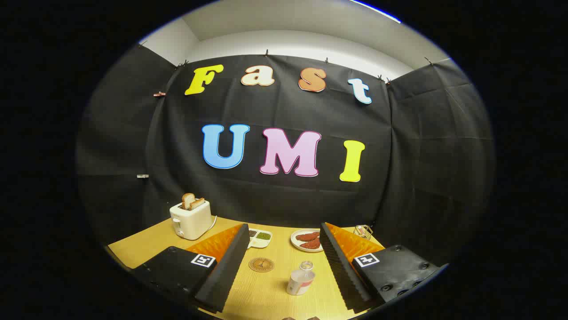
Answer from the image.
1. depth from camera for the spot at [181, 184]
It's roughly 79.6 centimeters from the lens.
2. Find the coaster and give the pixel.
[261, 265]
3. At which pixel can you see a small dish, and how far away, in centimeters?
[259, 237], 58.8 centimeters
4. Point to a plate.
[306, 240]
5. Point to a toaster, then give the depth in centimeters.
[191, 219], 45.8 centimeters
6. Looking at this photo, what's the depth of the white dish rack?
I can't tell, because I don't see any white dish rack.
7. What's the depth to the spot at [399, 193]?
Depth: 78.1 centimeters.
